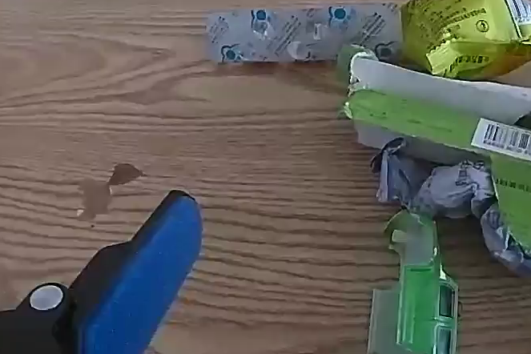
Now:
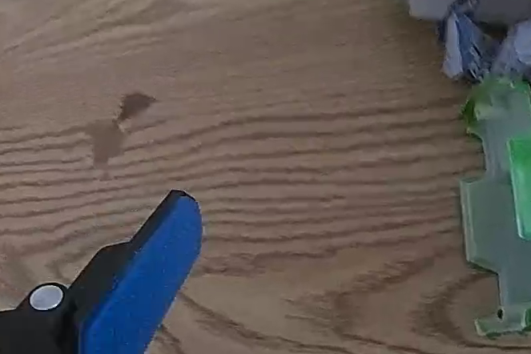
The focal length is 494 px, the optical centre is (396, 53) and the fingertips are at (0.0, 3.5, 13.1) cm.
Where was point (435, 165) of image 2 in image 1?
[356, 271]
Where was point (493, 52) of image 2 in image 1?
[418, 186]
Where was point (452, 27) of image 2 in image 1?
[385, 162]
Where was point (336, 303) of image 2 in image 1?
out of view
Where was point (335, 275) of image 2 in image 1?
[260, 344]
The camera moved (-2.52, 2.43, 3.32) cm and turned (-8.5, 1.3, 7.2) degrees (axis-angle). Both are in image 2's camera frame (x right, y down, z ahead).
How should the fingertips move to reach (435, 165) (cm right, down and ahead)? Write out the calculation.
Match in image 1: (356, 271)
Lens distortion: significant, but it mostly cancels in the depth
Without the rotation = (356, 271) rotated by (8.5, -1.3, -7.2) degrees = (369, 192)
Shift in x = 369 - 435 = -66 px
Pixels from centre = 369 - 396 = -27 px
Depth = (focal length * move right - pixels from centre * move ahead) / shift = (494 * (-2.52) - (-27) * 3.32) / (-66) = (-1244.88 - (-89.64)) / (-66) = -1155.24 / (-66) = 17.5 cm
Right of the camera = (x - centre x) * depth / focal length = (435 - 396) * 17.5 / 494 = 1.4 cm
Down from the camera = (y - centre y) * depth / focal length = (165 - 53) * 17.5 / 494 = 4.0 cm
Offset = (right, down, depth) - fingertips = (1.4, 4.0, 17.5) - (0.0, 3.5, 13.1) = (1.4, 0.5, 4.4) cm
Between the fingers? no
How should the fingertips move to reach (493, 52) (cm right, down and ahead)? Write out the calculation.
Match in image 1: (418, 186)
Lens distortion: small
Without the rotation = (418, 186) rotated by (8.5, -1.3, -7.2) degrees = (418, 107)
Shift in x = 418 - 493 = -75 px
Pixels from centre = 418 - 396 = 22 px
Depth = (focal length * move right - pixels from centre * move ahead) / shift = (494 * (-2.52) - 22 * 3.32) / (-75) = (-1244.88 - 73.04) / (-75) = -1317.92 / (-75) = 17.6 cm
Right of the camera = (x - centre x) * depth / focal length = (493 - 396) * 17.6 / 494 = 3.5 cm
Down from the camera = (y - centre y) * depth / focal length = (52 - 53) * 17.6 / 494 = 0.0 cm
Offset = (right, down, depth) - fingertips = (3.5, 0.0, 17.6) - (0.0, 3.5, 13.1) = (3.5, -3.5, 4.5) cm
Between the fingers? no
